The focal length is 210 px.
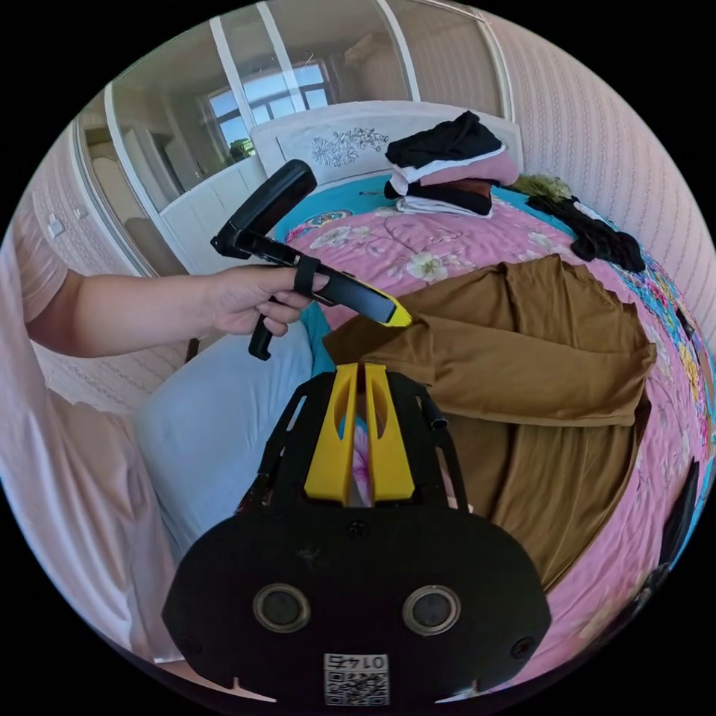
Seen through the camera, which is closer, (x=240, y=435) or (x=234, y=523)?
(x=234, y=523)

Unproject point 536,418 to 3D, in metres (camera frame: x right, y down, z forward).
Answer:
(0.170, 0.050, 0.155)

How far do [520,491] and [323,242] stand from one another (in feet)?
1.821

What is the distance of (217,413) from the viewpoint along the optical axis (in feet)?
0.717

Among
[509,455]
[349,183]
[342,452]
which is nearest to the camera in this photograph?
[342,452]

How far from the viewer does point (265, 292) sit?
0.517 feet

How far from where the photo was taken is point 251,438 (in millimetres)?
243

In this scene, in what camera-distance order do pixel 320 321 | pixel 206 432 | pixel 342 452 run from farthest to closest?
1. pixel 320 321
2. pixel 206 432
3. pixel 342 452

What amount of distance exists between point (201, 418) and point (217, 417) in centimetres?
2.1

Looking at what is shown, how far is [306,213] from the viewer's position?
0.640 metres

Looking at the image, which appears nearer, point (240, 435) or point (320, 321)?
point (240, 435)

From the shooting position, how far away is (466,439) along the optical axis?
0.177 m

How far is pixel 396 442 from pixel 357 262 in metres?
0.371

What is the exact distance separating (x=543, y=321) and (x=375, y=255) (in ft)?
1.014

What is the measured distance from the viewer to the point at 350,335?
0.276 metres

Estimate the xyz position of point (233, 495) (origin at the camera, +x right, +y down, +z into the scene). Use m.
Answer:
(-0.152, 0.154, 0.196)

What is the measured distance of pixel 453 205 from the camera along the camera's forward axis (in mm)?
417

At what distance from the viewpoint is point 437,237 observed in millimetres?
368

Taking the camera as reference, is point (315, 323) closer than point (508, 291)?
No

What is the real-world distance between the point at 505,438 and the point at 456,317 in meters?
0.155

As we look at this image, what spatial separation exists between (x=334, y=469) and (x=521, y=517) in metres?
0.198

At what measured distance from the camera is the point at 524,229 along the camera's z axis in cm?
36.6

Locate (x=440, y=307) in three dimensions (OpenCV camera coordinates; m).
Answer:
(0.106, -0.078, 0.258)
